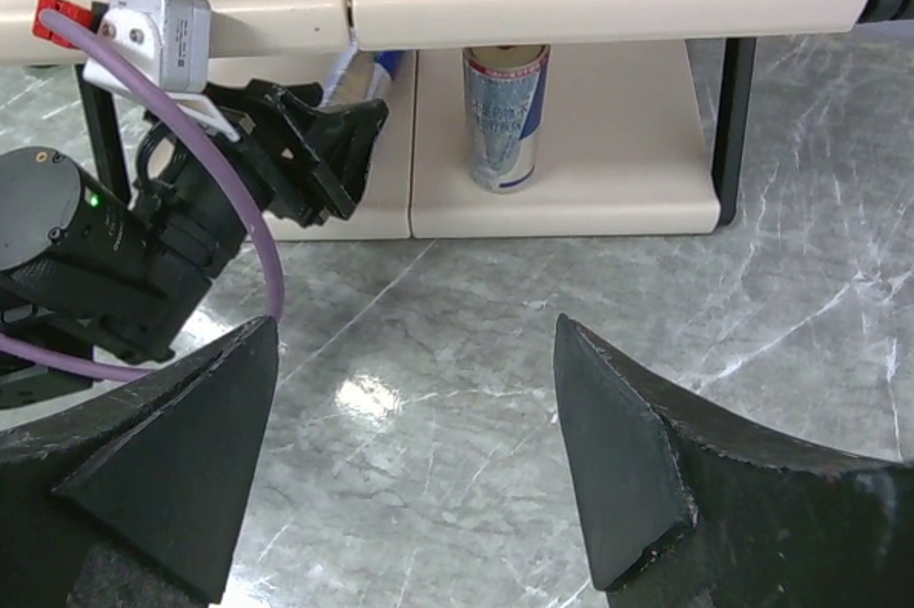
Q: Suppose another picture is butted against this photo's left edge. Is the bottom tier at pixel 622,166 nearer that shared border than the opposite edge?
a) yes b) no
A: b
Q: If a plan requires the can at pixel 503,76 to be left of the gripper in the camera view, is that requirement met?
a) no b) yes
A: a
